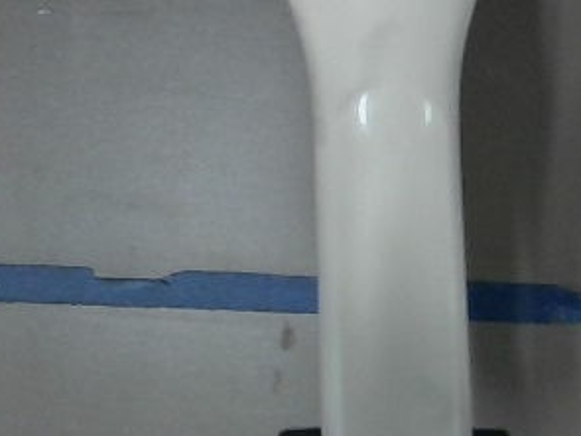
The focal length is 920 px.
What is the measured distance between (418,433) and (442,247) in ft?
0.09

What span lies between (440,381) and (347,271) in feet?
0.07

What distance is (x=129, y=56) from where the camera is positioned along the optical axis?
0.669 feet

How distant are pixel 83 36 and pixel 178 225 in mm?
48

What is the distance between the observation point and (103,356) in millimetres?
228

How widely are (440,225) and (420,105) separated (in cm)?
1.8

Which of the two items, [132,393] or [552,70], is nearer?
[552,70]

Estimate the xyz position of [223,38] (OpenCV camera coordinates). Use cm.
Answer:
(-1.5, -3.9, 20.0)

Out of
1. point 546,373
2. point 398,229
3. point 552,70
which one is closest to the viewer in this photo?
point 398,229

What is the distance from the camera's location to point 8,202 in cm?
21.9

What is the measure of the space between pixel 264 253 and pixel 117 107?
47 millimetres

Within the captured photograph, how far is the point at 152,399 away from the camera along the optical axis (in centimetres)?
23.0

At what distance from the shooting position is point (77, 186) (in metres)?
0.21

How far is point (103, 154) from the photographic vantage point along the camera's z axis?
212 millimetres

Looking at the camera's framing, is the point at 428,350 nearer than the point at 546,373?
Yes

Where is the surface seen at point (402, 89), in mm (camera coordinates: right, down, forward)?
(17, -19, 137)

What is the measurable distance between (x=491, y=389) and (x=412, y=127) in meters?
0.10

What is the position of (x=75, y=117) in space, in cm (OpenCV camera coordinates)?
(-4.9, -2.3, 21.0)

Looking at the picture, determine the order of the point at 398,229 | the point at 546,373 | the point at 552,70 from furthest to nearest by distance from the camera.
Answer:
the point at 546,373
the point at 552,70
the point at 398,229

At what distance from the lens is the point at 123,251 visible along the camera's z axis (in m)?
0.22

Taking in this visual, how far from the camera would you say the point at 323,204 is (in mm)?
143

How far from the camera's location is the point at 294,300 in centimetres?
21.7

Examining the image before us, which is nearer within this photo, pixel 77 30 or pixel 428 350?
pixel 428 350
